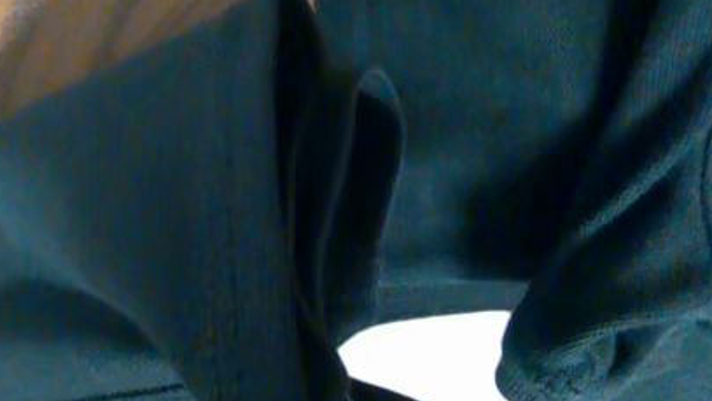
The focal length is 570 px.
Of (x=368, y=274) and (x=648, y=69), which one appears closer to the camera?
(x=648, y=69)

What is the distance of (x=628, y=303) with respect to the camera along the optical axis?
0.127 meters

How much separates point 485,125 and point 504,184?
1.6 cm

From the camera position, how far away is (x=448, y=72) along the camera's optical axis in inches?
5.70

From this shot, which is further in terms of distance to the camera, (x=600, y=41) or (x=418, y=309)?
(x=418, y=309)

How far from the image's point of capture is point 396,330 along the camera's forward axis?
17.7 cm

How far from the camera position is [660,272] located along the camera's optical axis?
127 millimetres

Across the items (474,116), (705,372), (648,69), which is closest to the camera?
(648,69)

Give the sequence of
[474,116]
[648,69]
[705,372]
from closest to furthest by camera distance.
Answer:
[648,69]
[474,116]
[705,372]

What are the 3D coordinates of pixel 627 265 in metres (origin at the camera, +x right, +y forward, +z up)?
(0.058, 0.128, -0.014)

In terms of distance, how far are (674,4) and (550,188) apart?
0.155ft

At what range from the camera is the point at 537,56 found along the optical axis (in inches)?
5.44

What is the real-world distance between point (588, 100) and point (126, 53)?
0.387 ft

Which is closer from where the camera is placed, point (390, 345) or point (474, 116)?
point (474, 116)

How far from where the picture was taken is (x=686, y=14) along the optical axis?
119 millimetres

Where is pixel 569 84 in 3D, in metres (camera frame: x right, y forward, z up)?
(0.049, 0.138, 0.027)

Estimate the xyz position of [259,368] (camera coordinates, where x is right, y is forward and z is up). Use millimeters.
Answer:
(-14, 78, -24)

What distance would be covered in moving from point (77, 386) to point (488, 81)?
0.163m

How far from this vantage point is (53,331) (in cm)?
17.6

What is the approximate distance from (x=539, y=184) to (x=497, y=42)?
3.6 cm

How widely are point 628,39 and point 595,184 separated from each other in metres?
0.032

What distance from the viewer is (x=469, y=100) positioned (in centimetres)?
14.6

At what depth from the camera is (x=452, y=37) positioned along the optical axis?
142mm
